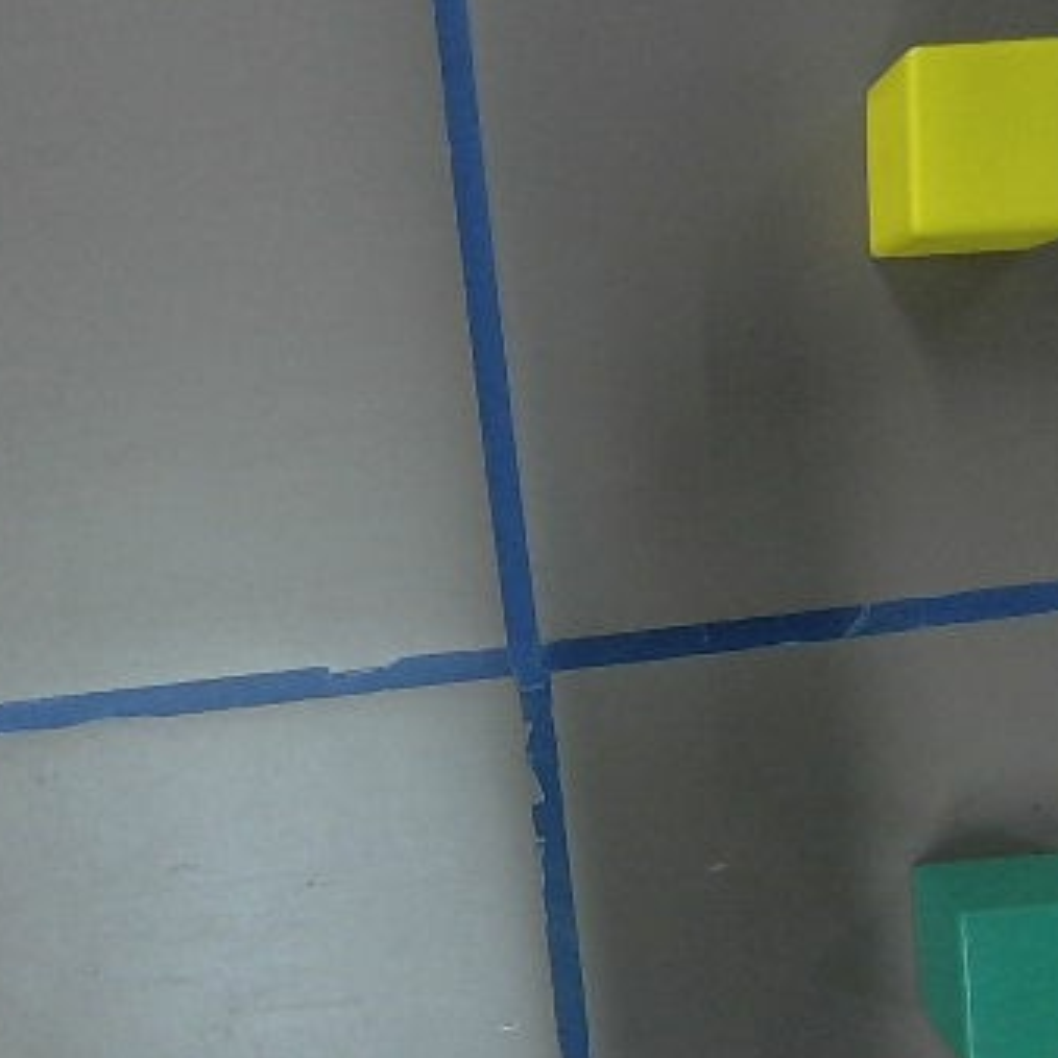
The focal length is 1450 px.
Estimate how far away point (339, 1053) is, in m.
0.474
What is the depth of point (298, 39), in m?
0.433
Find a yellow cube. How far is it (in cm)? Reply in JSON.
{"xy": [978, 129], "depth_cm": 38.4}
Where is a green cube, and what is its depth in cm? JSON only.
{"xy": [1022, 937], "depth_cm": 41.3}
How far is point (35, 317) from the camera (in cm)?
44.5
